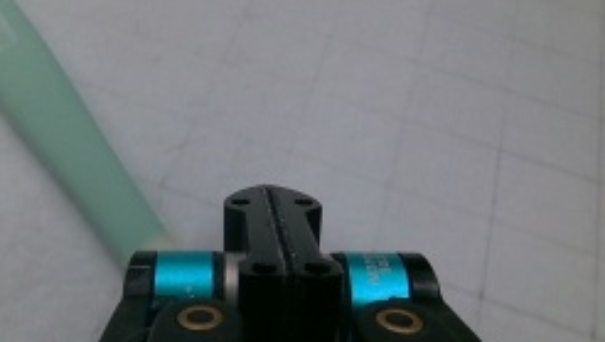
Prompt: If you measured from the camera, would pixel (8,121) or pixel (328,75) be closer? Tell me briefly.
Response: Going with pixel (8,121).

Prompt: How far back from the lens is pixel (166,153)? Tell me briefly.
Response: Close to 12.1 centimetres.

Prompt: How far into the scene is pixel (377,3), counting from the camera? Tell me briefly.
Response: Depth: 16.0 centimetres.

